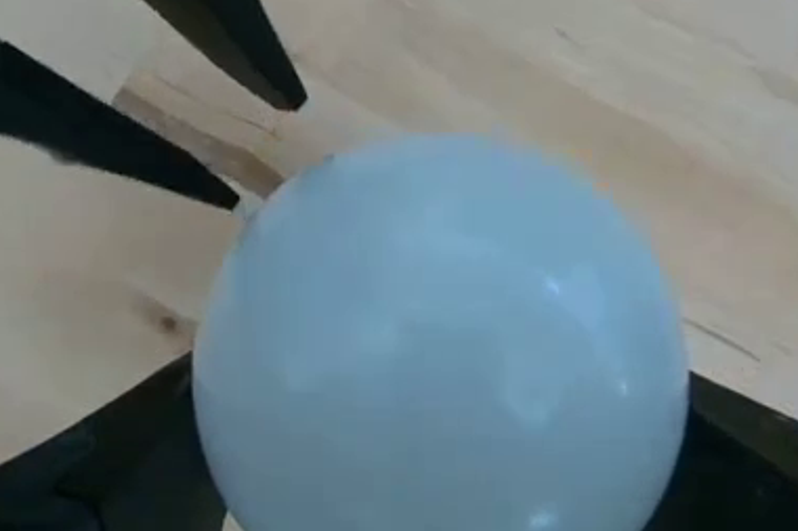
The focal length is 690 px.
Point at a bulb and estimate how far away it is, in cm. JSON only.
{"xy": [444, 368], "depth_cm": 7.0}
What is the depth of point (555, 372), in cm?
7.1
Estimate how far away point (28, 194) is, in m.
0.213
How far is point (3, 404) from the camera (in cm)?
20.8
